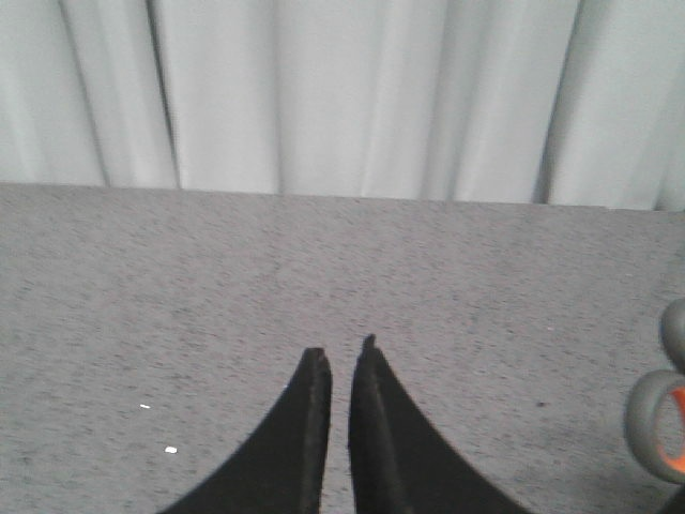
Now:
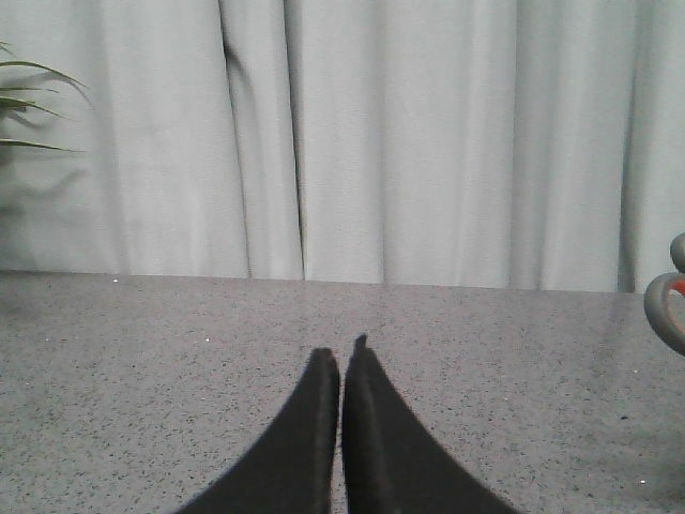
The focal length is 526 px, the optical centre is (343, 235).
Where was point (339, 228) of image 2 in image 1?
[222, 128]
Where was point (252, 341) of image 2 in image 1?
[108, 304]
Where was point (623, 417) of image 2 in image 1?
[539, 403]
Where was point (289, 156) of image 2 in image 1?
[144, 26]
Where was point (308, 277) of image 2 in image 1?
[185, 185]
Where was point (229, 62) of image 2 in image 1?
out of view
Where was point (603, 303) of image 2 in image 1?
[518, 221]
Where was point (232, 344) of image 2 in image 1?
[80, 311]
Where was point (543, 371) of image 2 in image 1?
[457, 334]
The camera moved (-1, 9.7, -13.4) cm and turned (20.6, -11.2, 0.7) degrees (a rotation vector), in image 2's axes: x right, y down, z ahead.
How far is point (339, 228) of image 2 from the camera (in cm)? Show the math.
Same point in image 1: (222, 128)
Lens distortion: small
Without the rotation = (222, 128) rotated by (-20.6, 11.2, -0.7) degrees = (328, 321)
Shift in y = 321 - 228 = 93 px
Pixels from centre = 321 - 235 = 86 px
Depth = (focal length * move down - pixels from centre * move ahead) / shift = (526 * 9.7 - 86 * (-13.4)) / 93 = (5102.2 - (-1152.4)) / 93 = 6254.6 / 93 = 67.3 cm
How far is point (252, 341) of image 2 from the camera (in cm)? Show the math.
Same point in image 1: (108, 304)
Lens distortion: small
Without the rotation = (108, 304) rotated by (-20.6, 11.2, -0.7) degrees = (206, 506)
Shift in y = 506 - 341 = 165 px
Pixels from centre = 506 - 235 = 271 px
Depth = (focal length * move down - pixels from centre * move ahead) / shift = (526 * 9.7 - 271 * (-13.4)) / 165 = (5102.2 - (-3631.4)) / 165 = 8733.6 / 165 = 52.9 cm
